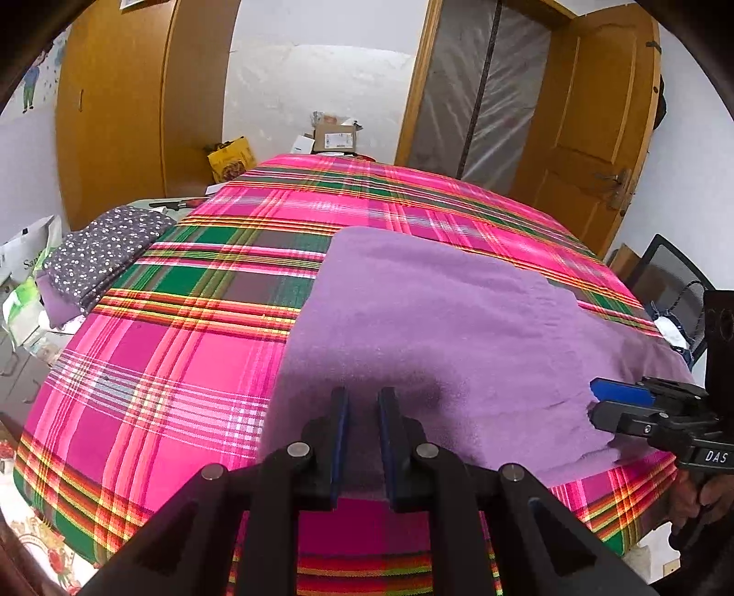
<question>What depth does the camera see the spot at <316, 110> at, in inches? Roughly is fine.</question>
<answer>43 in</answer>
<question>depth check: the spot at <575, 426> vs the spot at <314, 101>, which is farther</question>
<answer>the spot at <314, 101></answer>
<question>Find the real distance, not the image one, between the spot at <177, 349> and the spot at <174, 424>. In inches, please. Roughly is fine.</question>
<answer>2 in</answer>
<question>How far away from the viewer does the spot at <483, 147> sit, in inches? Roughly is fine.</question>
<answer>55 in</answer>
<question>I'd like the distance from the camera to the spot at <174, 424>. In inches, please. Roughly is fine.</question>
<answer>4 in</answer>
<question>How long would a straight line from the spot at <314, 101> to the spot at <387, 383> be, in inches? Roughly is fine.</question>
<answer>57 in</answer>
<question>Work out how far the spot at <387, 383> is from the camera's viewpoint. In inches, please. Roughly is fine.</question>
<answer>5 in</answer>
